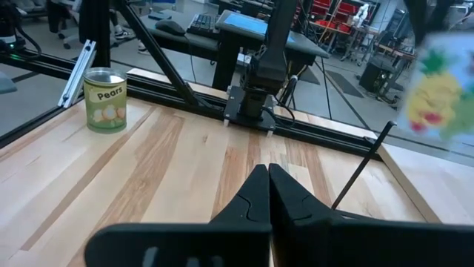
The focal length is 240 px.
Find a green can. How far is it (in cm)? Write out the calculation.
Position in the image: (104, 80)
Endpoints: (105, 67), (105, 133)
Size in the image = 133 - 67 = 66 px
True size ≈ 11.7 cm
Distance = focal length * true size / size in the image = 240 * 11.7 / 66 = 42.5 cm
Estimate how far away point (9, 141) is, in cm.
36.4
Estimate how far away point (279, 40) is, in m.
0.489
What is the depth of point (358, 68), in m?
4.648
